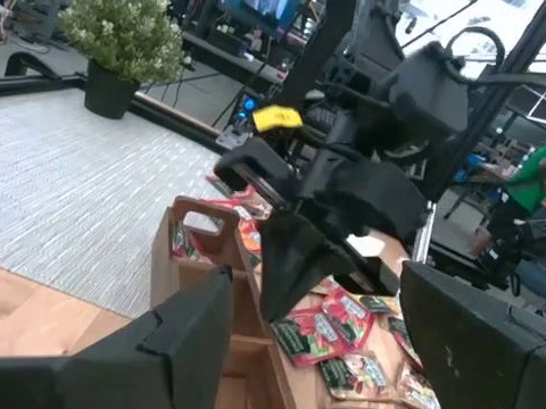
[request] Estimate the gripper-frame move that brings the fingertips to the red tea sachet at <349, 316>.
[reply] Move the gripper 6.9 centimeters right, 20.7 centimeters down and 26.0 centimeters forward.
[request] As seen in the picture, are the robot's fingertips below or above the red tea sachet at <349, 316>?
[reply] In the picture, the robot's fingertips are above the red tea sachet at <349, 316>.
